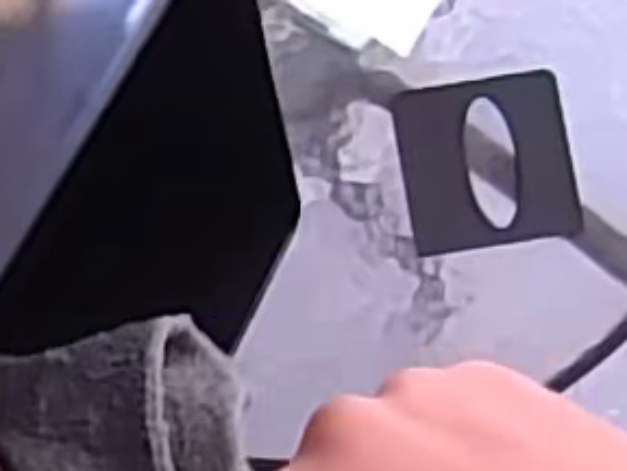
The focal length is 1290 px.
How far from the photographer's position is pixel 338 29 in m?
0.779

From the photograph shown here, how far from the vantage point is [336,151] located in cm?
84.0

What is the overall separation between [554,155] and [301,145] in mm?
159

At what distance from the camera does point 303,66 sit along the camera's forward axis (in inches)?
32.27

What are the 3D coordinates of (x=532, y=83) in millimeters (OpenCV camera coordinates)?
(132, -91, 790)

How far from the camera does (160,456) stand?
26.6 centimetres

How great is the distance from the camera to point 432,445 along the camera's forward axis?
0.886 feet

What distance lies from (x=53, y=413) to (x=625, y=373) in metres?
1.294

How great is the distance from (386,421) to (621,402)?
49.06 inches

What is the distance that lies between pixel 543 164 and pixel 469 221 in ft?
0.185

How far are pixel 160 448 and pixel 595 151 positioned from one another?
1.972ft

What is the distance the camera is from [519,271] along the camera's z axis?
41.82 inches

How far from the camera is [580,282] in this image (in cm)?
104.5

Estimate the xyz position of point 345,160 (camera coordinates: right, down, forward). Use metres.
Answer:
(0.020, -0.049, 0.843)

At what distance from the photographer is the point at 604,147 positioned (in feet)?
2.691

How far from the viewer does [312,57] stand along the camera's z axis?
81.8cm

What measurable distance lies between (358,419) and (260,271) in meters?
0.058

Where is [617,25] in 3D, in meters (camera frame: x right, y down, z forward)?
(0.189, -0.131, 0.819)
